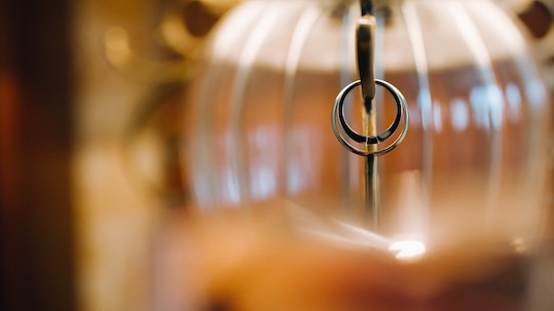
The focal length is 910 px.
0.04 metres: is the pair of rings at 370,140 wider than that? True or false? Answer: False
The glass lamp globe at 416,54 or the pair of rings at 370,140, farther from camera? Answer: The glass lamp globe
